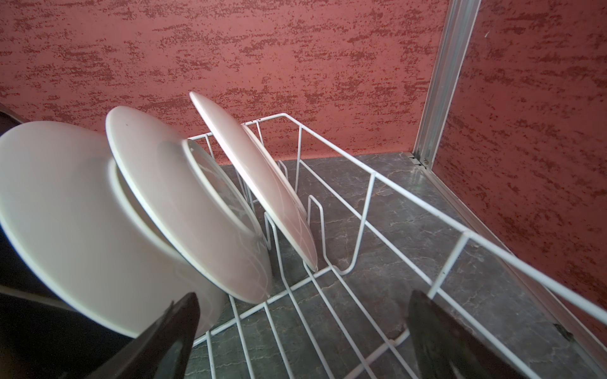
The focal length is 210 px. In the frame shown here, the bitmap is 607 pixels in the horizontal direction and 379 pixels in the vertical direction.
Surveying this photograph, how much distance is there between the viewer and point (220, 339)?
0.654 feet

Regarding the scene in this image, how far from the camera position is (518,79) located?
0.283 meters

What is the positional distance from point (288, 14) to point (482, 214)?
1.476ft

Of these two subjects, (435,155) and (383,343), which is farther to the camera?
(435,155)

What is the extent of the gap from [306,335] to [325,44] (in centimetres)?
41.0

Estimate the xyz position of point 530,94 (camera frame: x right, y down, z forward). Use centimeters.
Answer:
(29.4, -10.7, 27.1)

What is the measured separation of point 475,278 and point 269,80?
0.414m

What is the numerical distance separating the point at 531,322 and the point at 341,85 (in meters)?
0.396

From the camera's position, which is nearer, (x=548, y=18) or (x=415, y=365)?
(x=415, y=365)

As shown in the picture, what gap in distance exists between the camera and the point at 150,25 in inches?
13.95

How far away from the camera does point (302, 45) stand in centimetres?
37.9

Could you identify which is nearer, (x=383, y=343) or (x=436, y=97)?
(x=383, y=343)

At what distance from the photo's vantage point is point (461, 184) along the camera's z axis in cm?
39.9

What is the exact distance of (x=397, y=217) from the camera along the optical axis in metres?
0.310

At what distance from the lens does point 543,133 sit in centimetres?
25.9

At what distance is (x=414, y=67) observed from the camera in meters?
0.407

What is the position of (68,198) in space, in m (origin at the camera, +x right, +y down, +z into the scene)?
(-0.127, 0.007, 0.116)
